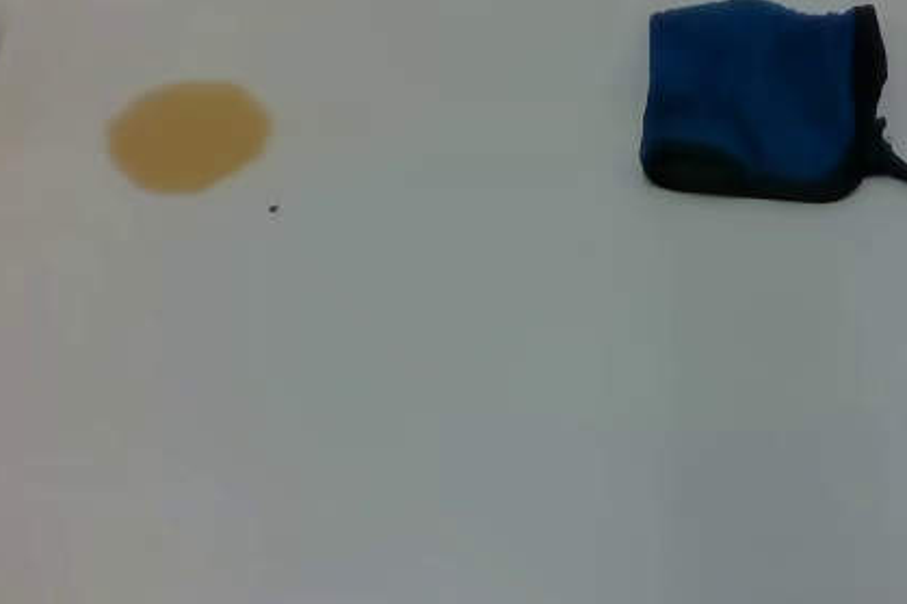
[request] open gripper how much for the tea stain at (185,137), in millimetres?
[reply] It's about 69 mm across.
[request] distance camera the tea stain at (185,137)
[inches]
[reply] Estimated at 24.4 in.
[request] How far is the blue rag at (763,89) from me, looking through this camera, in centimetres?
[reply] Maybe 61.6 cm.
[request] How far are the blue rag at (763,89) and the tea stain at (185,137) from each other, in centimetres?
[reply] Straight line: 27.1 cm.
